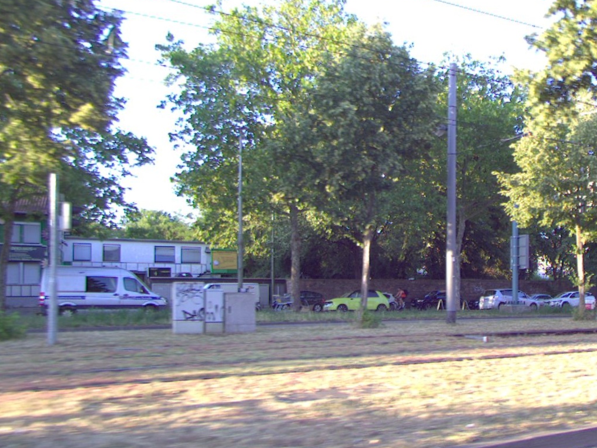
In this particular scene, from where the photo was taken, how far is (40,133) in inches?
595

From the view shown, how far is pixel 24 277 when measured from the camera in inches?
1817

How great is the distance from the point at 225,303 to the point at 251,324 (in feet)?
3.15

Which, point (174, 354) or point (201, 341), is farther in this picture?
point (201, 341)

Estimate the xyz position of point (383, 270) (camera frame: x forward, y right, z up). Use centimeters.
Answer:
(5450, 819, -420)

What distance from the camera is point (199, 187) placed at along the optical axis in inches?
1308

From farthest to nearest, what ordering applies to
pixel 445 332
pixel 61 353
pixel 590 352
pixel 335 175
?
pixel 335 175
pixel 445 332
pixel 61 353
pixel 590 352

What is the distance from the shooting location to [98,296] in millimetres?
29796

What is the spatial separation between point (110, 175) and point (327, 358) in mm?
21782

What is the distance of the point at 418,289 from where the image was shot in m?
48.3

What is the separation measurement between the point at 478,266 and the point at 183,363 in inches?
2197

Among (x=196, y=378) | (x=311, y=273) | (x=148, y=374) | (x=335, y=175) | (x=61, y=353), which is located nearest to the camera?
(x=196, y=378)

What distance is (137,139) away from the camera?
28084mm

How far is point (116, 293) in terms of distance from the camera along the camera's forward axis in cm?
3009

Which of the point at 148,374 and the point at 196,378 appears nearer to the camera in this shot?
the point at 196,378

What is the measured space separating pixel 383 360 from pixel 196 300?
26.0ft

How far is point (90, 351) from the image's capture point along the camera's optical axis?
36.1 feet

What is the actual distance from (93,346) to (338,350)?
4.97 meters

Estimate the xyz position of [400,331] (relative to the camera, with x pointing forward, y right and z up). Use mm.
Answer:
(14846, 2677, -2722)

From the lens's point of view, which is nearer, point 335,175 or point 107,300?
point 335,175

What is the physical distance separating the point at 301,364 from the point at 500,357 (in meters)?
3.56

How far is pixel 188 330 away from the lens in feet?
52.6

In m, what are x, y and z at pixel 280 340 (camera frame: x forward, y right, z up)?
(12.75, -0.37, -2.46)
